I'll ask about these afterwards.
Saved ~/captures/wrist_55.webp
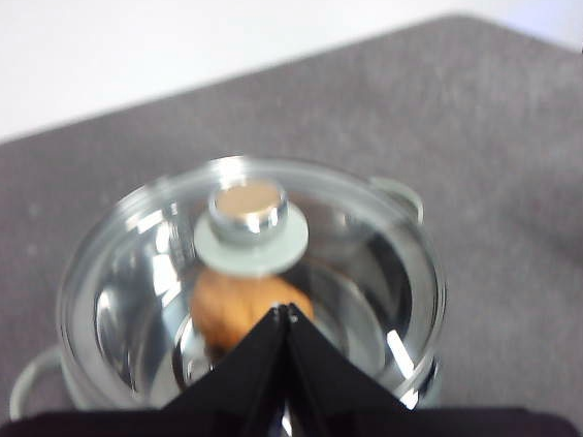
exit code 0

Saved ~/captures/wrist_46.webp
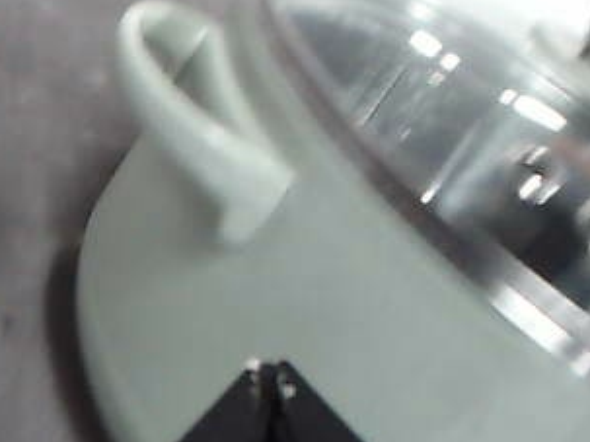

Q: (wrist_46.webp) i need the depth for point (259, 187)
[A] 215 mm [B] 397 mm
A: [A]
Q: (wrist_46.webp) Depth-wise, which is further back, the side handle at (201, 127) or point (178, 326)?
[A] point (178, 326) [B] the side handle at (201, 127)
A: [A]
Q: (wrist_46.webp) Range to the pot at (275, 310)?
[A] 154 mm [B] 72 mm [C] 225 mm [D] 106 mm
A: [C]
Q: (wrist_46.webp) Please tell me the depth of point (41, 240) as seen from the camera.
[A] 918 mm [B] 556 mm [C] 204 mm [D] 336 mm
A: [D]
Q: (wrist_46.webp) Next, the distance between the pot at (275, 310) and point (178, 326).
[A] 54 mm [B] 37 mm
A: [B]
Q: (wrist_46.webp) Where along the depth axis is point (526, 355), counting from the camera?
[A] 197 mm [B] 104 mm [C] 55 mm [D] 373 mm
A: [A]
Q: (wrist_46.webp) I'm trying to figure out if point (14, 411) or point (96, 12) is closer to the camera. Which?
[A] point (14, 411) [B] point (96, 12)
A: [A]
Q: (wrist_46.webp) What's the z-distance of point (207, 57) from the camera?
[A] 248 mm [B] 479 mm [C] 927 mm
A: [A]
